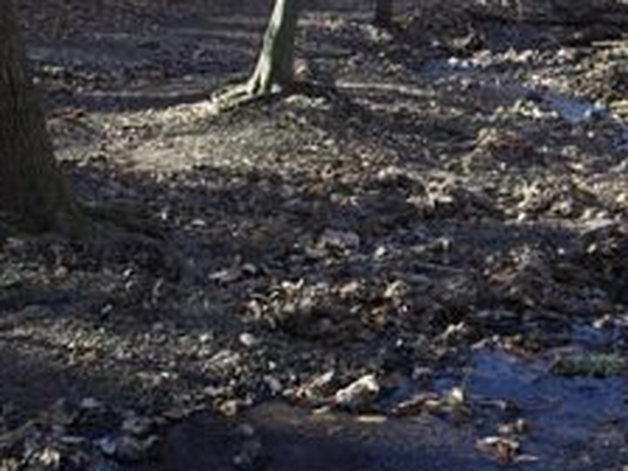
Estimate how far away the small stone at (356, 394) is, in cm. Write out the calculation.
Endpoints: (335, 406), (378, 380)
Physical span ≈ 21.9 cm
Apparent span = √((378 − 335)² + (406 − 380)²) = 50 px
Focal length ≈ 1350 px
Distance = focal length × physical span / apparent span = 1350 × 21.9 / 50 = 591.3 cm
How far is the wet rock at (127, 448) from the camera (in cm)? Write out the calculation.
Endpoints: (98, 443), (153, 450)
Physical span ≈ 22.2 cm
Apparent span = √((153 − 98)² + (450 − 443)²) = 55 px
Distance = focal length × physical span / apparent span = 1350 × 22.2 / 55 = 544.9 cm
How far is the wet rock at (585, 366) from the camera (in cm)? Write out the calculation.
Endpoints: (553, 363), (626, 366)
Physical span ≈ 34.2 cm
Apparent span = √((626 − 553)² + (366 − 363)²) = 73 px
Distance = focal length × physical span / apparent span = 1350 × 34.2 / 73 = 632.5 cm
